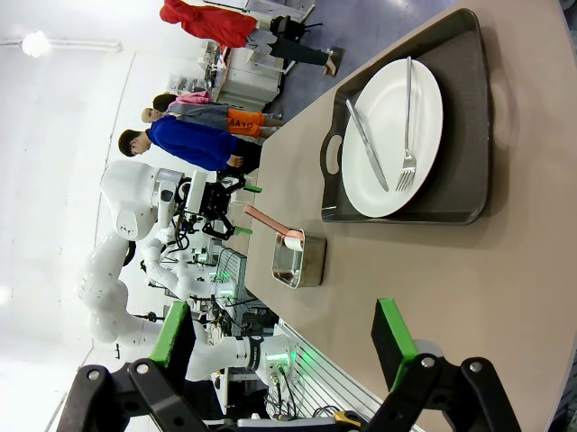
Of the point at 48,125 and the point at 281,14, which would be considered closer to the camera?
the point at 281,14

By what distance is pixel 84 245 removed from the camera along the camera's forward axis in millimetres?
4000

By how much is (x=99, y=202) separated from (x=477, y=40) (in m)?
4.750

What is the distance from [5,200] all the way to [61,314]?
6.191 ft

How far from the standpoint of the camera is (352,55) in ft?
7.941

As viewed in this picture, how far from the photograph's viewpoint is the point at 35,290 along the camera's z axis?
3.675 metres

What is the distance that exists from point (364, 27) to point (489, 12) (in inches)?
93.06

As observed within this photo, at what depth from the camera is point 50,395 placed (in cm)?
326.1

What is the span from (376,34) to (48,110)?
444.0 centimetres

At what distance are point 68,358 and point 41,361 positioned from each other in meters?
0.520

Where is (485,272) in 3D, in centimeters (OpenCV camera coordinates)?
(21.7, 5.6, 31.5)

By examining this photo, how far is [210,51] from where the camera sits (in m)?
3.966

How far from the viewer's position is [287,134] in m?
1.026

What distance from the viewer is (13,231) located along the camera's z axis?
11.551 ft

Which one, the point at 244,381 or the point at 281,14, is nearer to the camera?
the point at 244,381

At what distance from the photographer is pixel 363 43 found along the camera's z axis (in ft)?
7.430

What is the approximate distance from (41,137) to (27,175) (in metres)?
0.583

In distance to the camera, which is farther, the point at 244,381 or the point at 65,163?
the point at 65,163

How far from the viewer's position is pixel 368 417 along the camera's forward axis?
662mm

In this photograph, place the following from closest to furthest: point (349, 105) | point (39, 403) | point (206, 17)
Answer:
point (349, 105) < point (206, 17) < point (39, 403)

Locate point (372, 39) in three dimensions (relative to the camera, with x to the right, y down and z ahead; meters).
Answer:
(0.626, -1.376, 2.144)

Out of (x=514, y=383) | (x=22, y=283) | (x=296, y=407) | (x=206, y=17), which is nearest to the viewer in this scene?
(x=514, y=383)

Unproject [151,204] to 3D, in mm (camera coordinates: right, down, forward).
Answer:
(-282, -35, 631)
